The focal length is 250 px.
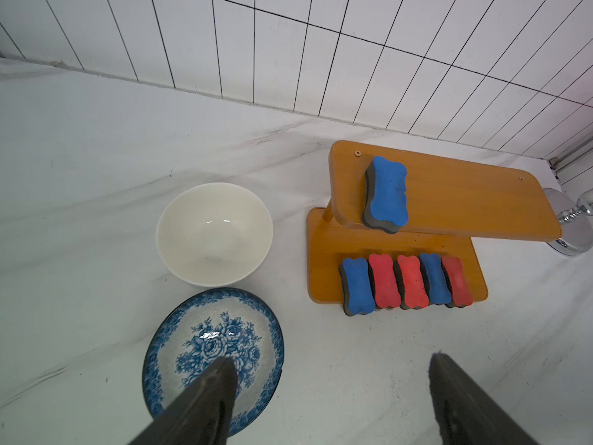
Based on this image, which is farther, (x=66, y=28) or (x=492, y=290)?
(x=66, y=28)

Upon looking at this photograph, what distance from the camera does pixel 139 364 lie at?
275mm

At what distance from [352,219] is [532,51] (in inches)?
19.06

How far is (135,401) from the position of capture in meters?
0.262

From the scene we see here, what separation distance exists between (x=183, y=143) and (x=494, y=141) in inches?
26.58

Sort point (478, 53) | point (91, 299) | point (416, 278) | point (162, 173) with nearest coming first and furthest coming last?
point (91, 299) → point (416, 278) → point (162, 173) → point (478, 53)

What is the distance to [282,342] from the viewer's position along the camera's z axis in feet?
0.824

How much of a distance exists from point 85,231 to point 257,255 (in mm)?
203

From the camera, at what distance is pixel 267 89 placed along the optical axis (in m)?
0.468

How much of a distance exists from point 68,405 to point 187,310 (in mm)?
128

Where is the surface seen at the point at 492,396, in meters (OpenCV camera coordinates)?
(0.268, 0.223, 0.311)

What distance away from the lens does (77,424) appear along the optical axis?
250 millimetres

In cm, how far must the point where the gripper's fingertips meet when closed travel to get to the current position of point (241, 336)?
21.6

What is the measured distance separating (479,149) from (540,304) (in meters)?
0.328

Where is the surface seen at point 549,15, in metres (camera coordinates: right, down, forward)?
(0.397, -0.306, 0.348)

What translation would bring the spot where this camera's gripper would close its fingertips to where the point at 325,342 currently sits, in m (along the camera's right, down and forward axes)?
(0.027, 0.089, 0.215)

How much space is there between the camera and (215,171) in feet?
1.281

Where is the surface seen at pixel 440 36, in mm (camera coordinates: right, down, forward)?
(236, -286, 384)

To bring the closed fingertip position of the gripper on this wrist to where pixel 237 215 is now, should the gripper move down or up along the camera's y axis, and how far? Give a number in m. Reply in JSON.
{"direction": "up", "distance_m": 0.059}

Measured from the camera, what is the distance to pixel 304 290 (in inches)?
13.08

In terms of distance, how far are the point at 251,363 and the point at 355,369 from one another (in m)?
0.126

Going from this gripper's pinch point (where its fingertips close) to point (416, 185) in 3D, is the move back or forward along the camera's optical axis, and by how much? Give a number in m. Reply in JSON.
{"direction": "forward", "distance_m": 0.158}

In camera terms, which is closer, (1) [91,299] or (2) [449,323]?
(1) [91,299]

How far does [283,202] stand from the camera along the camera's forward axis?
1.266 ft

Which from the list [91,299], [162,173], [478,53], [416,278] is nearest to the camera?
[91,299]

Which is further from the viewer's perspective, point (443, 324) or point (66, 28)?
point (66, 28)

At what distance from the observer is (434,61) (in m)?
0.415
